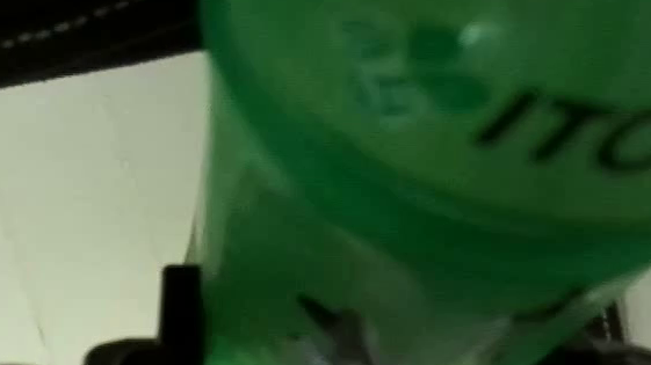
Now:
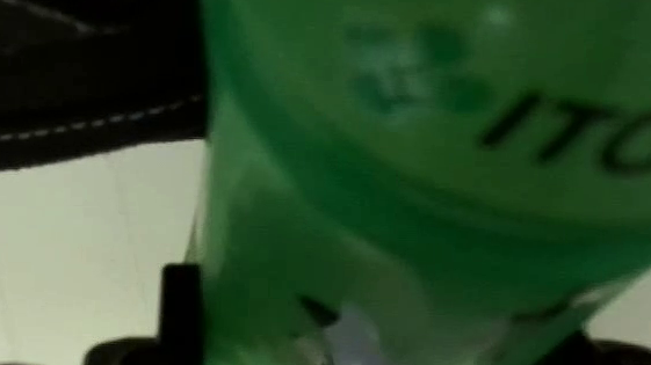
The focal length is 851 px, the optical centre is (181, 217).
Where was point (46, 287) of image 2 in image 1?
[63, 246]
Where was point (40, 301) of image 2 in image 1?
[58, 261]
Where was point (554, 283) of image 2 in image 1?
on the gripper
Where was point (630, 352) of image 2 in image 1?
on the gripper
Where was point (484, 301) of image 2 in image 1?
on the gripper
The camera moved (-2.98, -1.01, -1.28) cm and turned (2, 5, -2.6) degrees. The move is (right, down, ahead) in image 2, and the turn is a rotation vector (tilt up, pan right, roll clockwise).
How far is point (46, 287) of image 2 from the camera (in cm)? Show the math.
In image 1: (63, 246)
Lens distortion: small
Without the rotation = (63, 246) rotated by (-2, -5, 2.6) degrees = (-16, 269)
Disparity in x = -16 - 46 = -62 px
Pixels from centre = -16 - 181 = -197 px
Depth = (focal length · move right - pixels from centre · move ahead) / disparity = (851 · (-2.98) - (-197) · (-1.28)) / (-62) = (-2535.98 - 252.16) / (-62) = -2788.14 / (-62) = 45.0 cm
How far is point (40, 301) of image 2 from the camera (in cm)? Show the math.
In image 1: (58, 261)
Lens distortion: small
Without the rotation = (58, 261) rotated by (-2, -5, 2.6) degrees = (-22, 284)
Disparity in x = -22 - 40 = -62 px
Pixels from centre = -22 - 181 = -203 px
Depth = (focal length · move right - pixels from centre · move ahead) / disparity = (851 · (-2.98) - (-203) · (-1.28)) / (-62) = (-2535.98 - 259.84) / (-62) = -2795.82 / (-62) = 45.1 cm
